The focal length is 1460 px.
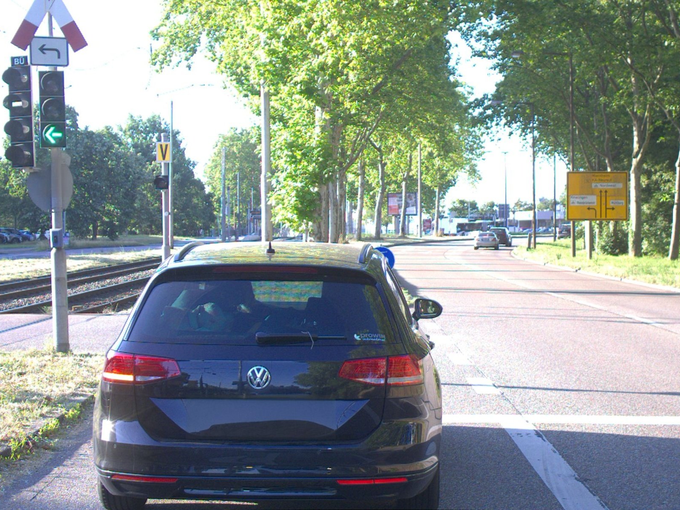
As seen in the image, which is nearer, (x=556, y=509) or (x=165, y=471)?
(x=165, y=471)

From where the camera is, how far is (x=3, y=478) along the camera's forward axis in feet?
28.7

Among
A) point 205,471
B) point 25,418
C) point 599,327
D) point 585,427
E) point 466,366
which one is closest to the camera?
point 205,471

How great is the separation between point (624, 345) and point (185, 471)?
14.0 meters

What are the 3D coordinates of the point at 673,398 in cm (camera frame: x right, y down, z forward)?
(309, 132, 1348)

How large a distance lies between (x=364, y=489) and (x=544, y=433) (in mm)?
4649

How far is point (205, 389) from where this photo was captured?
6704mm

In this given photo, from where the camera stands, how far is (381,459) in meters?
6.81

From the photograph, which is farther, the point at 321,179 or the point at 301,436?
the point at 321,179

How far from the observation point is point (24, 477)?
8911 mm

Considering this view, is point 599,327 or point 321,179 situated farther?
point 321,179

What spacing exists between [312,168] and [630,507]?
3319 centimetres

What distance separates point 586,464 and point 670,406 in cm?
355

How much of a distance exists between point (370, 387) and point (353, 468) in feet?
1.28

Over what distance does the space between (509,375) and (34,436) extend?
266 inches

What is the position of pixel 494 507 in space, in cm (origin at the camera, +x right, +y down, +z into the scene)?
(87, 141, 817)

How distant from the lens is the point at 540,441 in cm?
1059

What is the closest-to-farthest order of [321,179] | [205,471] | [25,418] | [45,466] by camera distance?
1. [205,471]
2. [45,466]
3. [25,418]
4. [321,179]

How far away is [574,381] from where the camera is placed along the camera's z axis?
14.8 metres

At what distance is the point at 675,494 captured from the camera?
8563mm

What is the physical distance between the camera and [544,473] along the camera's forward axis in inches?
364

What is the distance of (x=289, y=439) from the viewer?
6.66 metres

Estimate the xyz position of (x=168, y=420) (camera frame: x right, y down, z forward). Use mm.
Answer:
(-795, 760, 6747)
